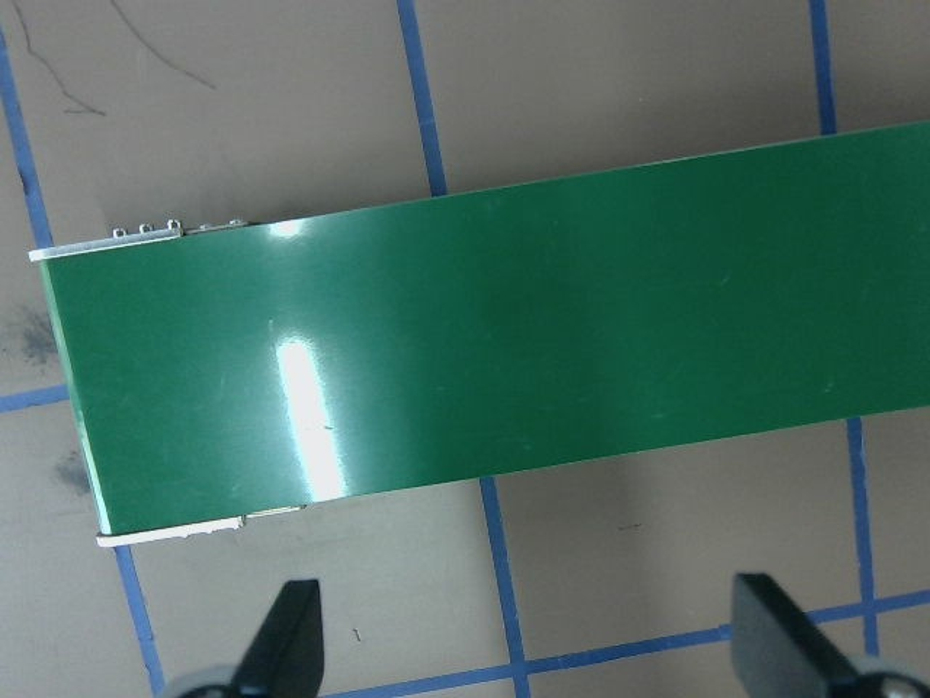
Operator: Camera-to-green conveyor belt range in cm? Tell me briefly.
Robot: It's 35 centimetres away.
